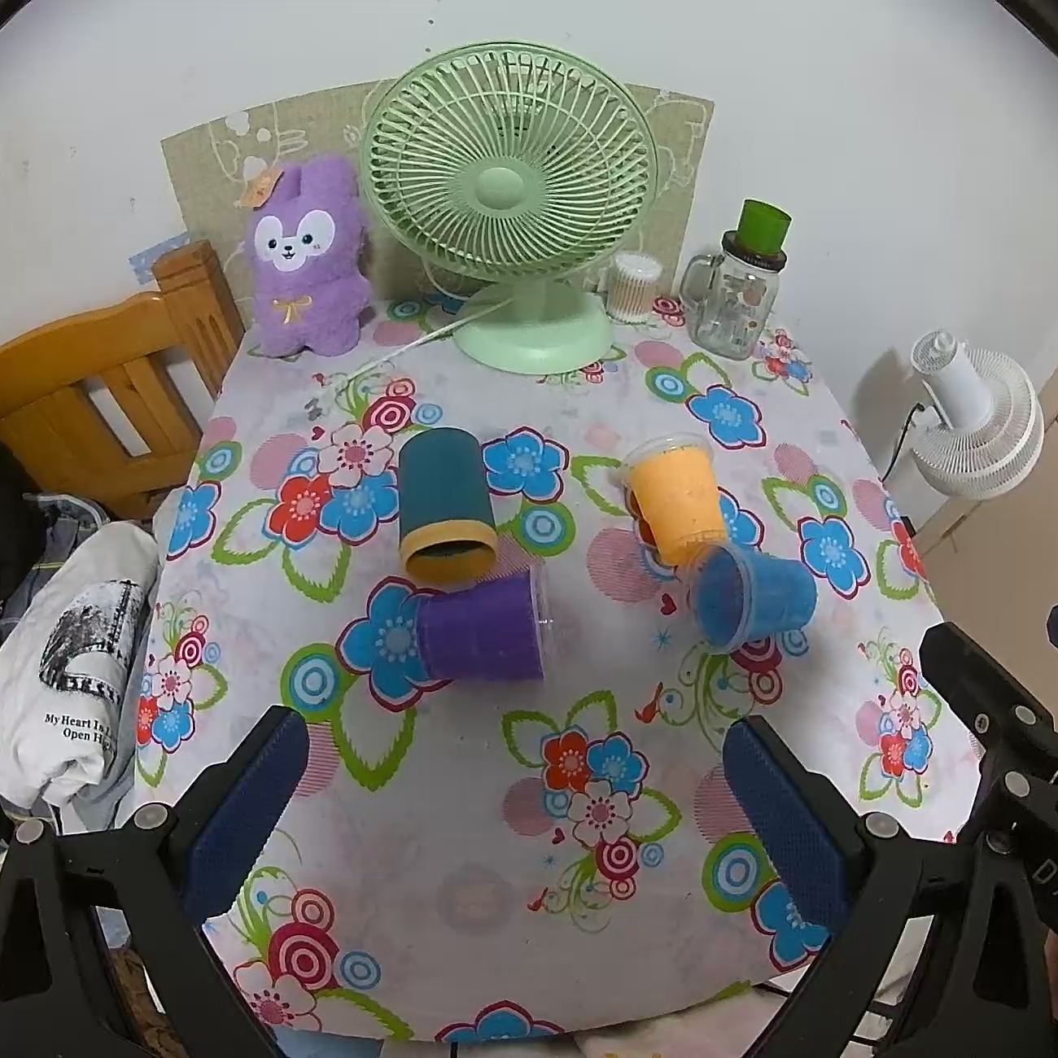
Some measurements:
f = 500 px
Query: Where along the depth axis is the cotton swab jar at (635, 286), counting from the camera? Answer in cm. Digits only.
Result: 48.8
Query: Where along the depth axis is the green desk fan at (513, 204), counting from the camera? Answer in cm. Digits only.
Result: 28.2
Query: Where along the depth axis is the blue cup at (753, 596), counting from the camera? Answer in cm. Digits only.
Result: 28.6
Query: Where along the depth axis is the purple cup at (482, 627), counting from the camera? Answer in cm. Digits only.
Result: 28.3
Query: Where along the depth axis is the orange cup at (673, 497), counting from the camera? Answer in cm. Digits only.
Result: 34.1
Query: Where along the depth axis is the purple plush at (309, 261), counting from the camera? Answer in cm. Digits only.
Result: 40.2
